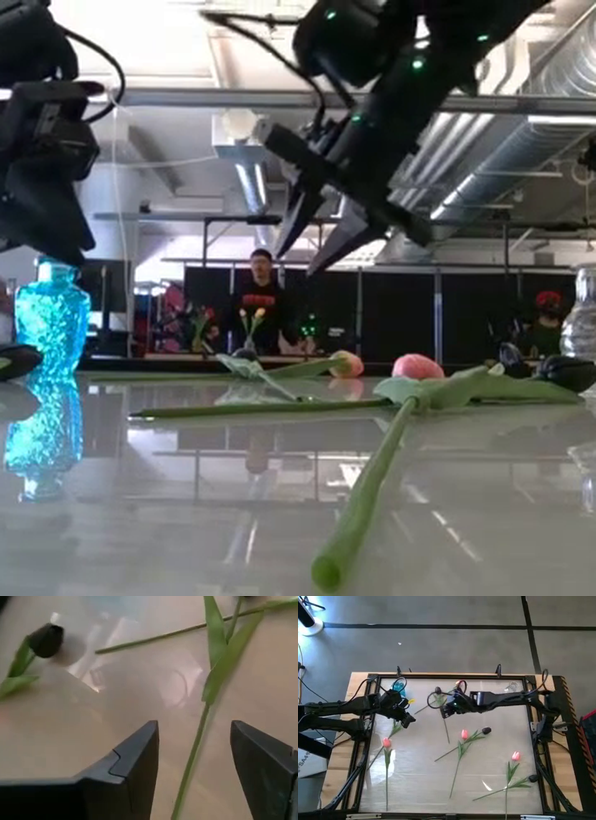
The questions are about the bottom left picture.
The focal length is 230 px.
how far sideways is the leaf at (220, 646) from the tool tip
(Unit: cm)
2.7cm to the right
Looking through the wrist camera, do I go up or down to face the thin green stem at (190, 758) head-on?
down
in my own camera frame should I move up or down so I'm pointing straight at the leaf at (220, 646)
up
how much further does the gripper need to advance to be level with the leaf at (220, 646)
(Unit: cm)
roughly 11.4cm
Quick check: fingertips to the thin green stem at (190, 758), along the approach axis, how far in cm?
roughly 8.1cm
